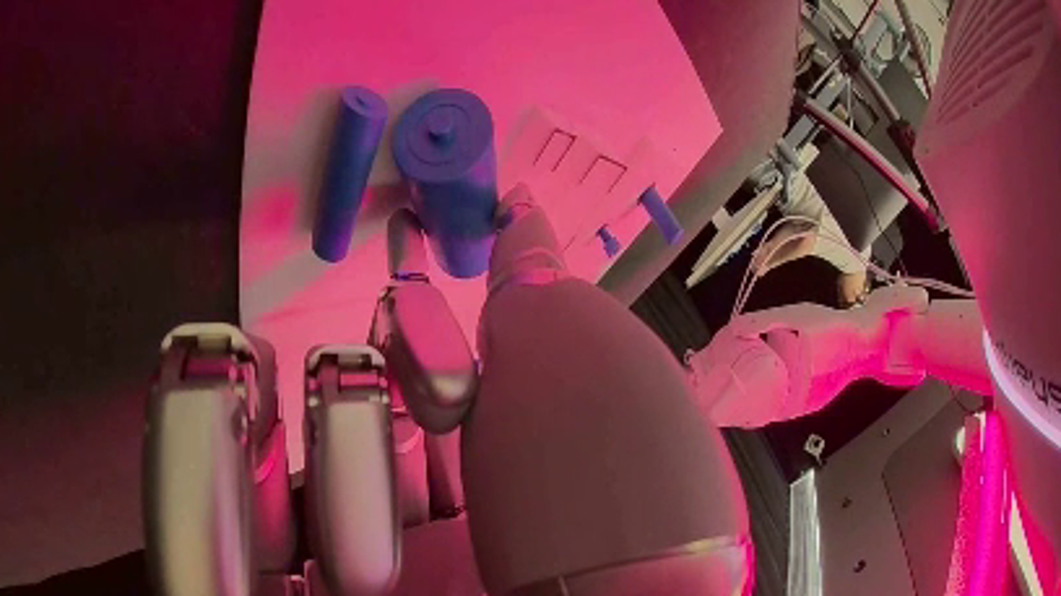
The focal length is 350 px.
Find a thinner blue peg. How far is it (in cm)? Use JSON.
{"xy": [344, 173], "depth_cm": 9.5}
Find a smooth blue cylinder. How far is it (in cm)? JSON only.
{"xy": [451, 167], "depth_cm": 10.3}
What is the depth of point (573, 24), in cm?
11.8
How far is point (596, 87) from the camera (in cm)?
15.3
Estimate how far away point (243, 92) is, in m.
0.076
